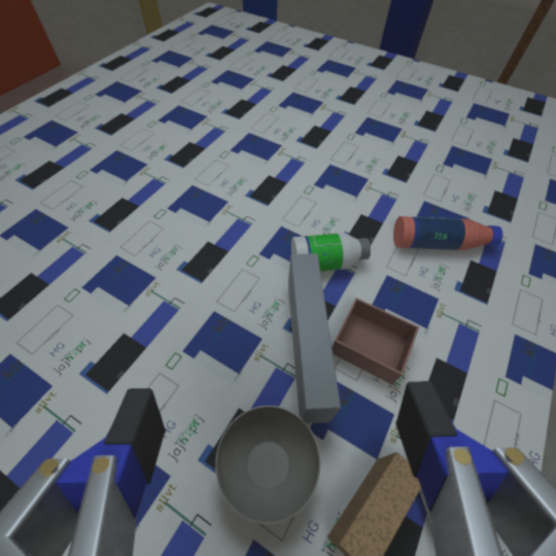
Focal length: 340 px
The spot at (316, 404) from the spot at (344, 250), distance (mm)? 212
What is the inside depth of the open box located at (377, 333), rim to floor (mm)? 35
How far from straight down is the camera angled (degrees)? 33
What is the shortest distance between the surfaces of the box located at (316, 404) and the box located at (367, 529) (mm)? 60
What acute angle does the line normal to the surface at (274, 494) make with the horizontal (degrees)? 47
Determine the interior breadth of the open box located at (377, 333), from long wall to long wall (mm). 62
